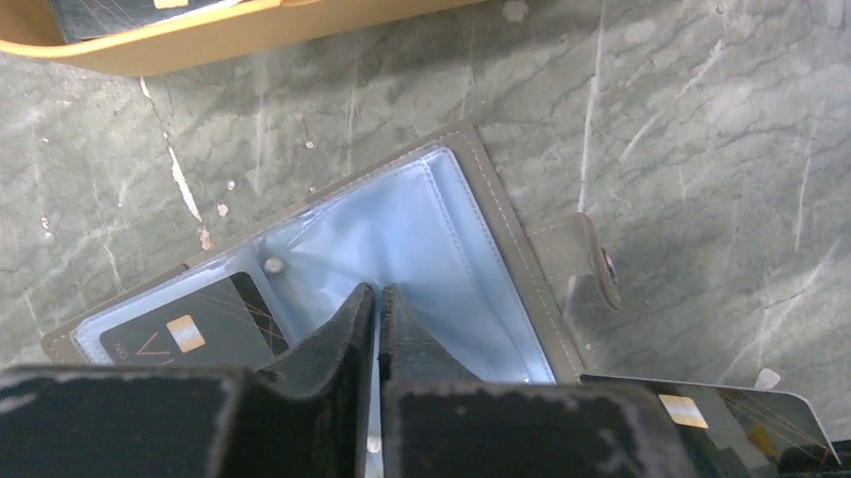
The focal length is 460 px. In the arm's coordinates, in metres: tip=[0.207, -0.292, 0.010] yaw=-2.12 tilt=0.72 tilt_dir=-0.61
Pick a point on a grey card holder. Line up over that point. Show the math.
Grey card holder: pixel (438, 175)
Spot straight below the gripper: (379, 286)
Offset right in the picture ≈ 0.019 m
Offset up in the picture ≈ 0.038 m
Picture right, in the arm's axes = (cos(yaw), sin(yaw)) = (cos(-2.12), sin(-2.12)) = (-0.522, -0.853)
Picture up, in the arm's axes = (-sin(yaw), cos(yaw)) = (0.853, -0.522)
Move = offset right × picture right + offset up × picture up = 0.019 × (-0.522, -0.853) + 0.038 × (0.853, -0.522) = (0.022, -0.036) m
Goal = tip + move = (0.207, -0.292) + (0.022, -0.036) = (0.229, -0.328) m
Distance to move = √(0.022² + (-0.036)²) = 0.042 m
Lined up before moving (within 0.02 m)? 0.042 ≥ 0.02, so no
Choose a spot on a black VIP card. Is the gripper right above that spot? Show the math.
Black VIP card: pixel (212, 329)
Spot straight below the gripper: (379, 286)
Offset right in the picture ≈ -0.052 m
Offset up in the picture ≈ -0.011 m
Picture right, in the arm's axes = (cos(yaw), sin(yaw)) = (cos(-2.12), sin(-2.12)) = (-0.522, -0.853)
Picture up, in the arm's axes = (-sin(yaw), cos(yaw)) = (0.853, -0.522)
Move = offset right × picture right + offset up × picture up = -0.052 × (-0.522, -0.853) + (-0.011) × (0.853, -0.522) = (0.018, 0.050) m
Goal = tip + move = (0.207, -0.292) + (0.018, 0.050) = (0.225, -0.242) m
Distance to move = √(0.018² + 0.050²) = 0.053 m
Lined up (within 0.02 m)? 0.053 ≥ 0.02, so no
